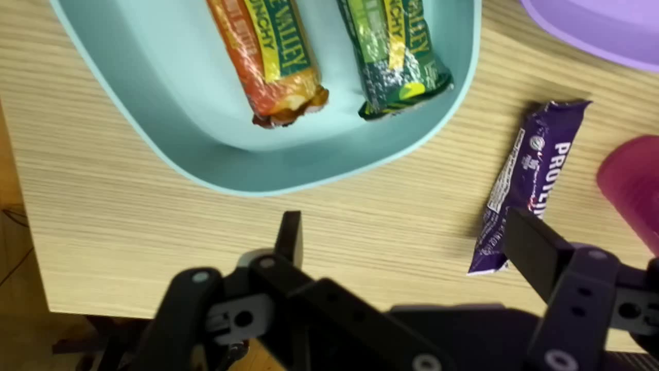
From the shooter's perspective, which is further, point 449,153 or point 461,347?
point 449,153

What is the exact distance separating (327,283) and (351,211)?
197 millimetres

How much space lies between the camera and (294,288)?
0.097m

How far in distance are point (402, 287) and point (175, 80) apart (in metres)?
0.261

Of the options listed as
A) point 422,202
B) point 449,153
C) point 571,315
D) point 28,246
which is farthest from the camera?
point 28,246

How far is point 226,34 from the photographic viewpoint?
17.9 centimetres

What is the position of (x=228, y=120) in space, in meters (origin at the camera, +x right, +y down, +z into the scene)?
(-0.065, -0.038, 0.235)

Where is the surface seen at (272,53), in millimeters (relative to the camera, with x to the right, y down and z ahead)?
(-30, -62, 182)

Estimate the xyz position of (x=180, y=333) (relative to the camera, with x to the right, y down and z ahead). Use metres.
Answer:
(-0.034, 0.034, 0.084)

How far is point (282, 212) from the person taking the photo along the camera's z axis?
0.284 metres

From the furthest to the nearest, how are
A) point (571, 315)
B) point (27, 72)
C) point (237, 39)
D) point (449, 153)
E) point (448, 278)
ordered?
point (448, 278) > point (449, 153) > point (27, 72) > point (237, 39) > point (571, 315)

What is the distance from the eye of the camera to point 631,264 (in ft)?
1.197

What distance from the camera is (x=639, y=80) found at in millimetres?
247

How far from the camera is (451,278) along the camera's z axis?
35.1 cm

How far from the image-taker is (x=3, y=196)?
1.100 metres

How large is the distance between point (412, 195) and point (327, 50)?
129 mm

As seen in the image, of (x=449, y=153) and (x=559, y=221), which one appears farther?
(x=559, y=221)

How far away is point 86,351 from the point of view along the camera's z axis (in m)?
1.500

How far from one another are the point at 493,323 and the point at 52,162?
27.0 centimetres

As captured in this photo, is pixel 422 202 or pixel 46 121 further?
pixel 422 202

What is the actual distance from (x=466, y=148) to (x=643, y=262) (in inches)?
9.90

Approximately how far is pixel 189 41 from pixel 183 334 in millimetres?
171

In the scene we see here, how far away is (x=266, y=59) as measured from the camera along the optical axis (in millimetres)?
184
